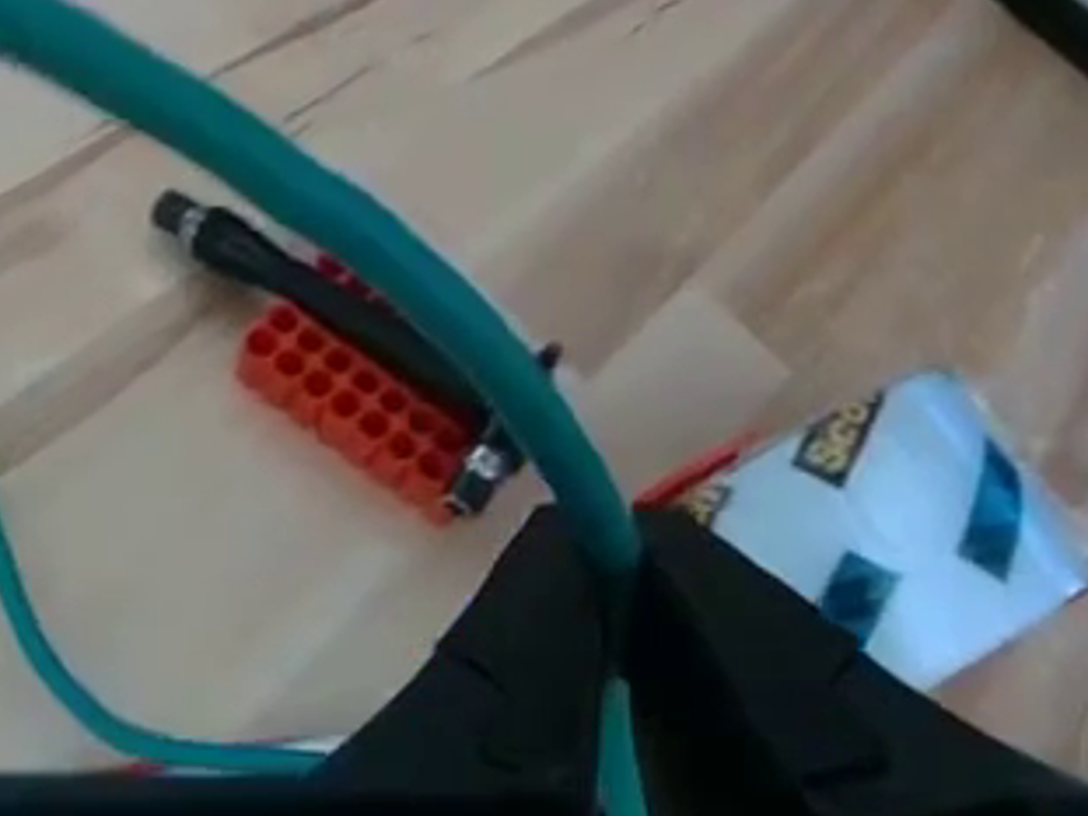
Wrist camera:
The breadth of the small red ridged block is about two centimetres.
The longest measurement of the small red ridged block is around six centimetres.
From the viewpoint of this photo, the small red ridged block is twenty-six centimetres away.
